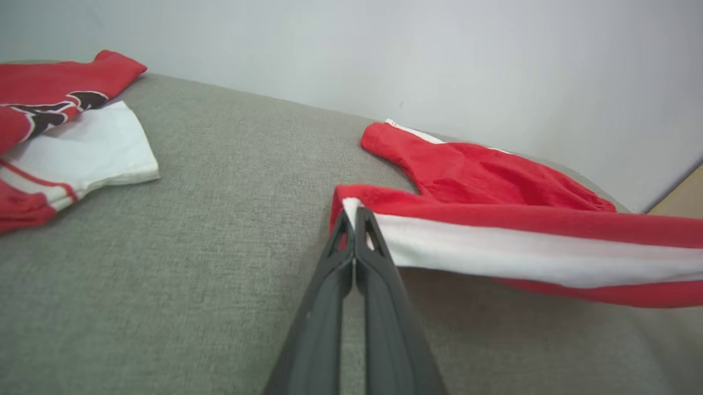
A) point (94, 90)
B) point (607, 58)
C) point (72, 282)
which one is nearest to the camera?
point (72, 282)

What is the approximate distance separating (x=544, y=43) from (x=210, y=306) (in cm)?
76.3

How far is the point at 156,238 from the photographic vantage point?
0.154 metres

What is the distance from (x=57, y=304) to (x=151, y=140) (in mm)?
138

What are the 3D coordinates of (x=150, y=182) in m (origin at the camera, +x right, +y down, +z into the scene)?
(-0.135, -0.005, 0.181)

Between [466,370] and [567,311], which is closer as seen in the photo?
[466,370]

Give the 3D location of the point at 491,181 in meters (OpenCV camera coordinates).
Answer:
(0.151, -0.009, 0.285)

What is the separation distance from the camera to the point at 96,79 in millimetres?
256

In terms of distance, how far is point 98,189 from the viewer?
164 mm

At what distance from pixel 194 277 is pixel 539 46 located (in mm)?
750

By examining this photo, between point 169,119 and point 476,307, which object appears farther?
point 169,119

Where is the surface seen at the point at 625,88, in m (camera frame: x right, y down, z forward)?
(0.729, -0.270, 0.671)

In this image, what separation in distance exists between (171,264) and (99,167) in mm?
88

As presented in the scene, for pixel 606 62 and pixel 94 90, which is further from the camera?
pixel 606 62

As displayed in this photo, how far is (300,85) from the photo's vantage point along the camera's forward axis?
0.533 metres

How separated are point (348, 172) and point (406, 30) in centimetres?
39.8

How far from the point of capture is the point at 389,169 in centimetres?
29.0

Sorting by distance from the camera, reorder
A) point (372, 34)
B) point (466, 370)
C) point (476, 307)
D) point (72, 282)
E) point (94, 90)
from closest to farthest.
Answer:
1. point (72, 282)
2. point (466, 370)
3. point (476, 307)
4. point (94, 90)
5. point (372, 34)

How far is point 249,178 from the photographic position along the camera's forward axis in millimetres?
212

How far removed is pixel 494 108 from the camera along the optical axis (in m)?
0.644

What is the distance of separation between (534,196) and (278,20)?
0.474 metres

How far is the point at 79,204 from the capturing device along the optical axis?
0.154 meters

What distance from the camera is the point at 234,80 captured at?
1.648ft
